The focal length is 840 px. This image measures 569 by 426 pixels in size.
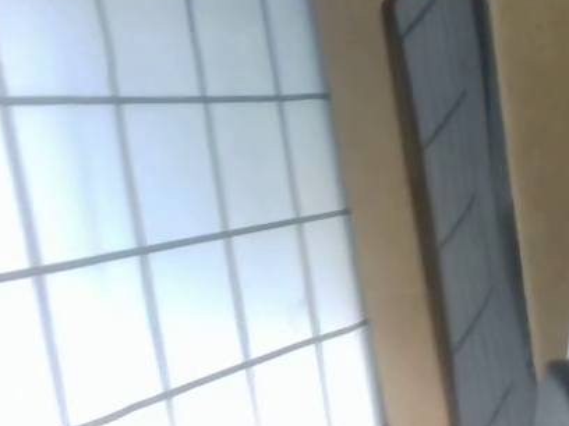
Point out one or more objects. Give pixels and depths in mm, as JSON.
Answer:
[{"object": "dark glossy rectangular panel", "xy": [456, 199], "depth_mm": 328}]

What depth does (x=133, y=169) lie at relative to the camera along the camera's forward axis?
0.278 metres

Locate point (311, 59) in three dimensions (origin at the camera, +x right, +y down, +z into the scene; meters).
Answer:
(0.011, -0.064, 0.356)

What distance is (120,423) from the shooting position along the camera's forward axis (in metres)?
0.262

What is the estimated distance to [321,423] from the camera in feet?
1.099

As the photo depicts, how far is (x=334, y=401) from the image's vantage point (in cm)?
34.2

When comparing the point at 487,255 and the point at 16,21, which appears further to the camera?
the point at 487,255

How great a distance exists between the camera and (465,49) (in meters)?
0.317

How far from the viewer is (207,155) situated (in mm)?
304

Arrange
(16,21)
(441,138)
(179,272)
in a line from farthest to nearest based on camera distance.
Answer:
(441,138) > (179,272) > (16,21)

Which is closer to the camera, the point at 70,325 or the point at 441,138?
the point at 70,325

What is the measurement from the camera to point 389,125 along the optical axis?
340mm

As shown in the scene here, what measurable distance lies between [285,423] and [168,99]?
0.129 meters

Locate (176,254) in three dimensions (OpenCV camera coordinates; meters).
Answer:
(-0.037, 0.014, 0.287)

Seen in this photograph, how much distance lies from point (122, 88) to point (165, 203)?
0.040 m

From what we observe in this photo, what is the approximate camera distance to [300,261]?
0.336 metres

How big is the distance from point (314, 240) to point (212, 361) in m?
0.075

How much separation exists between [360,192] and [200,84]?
86 millimetres
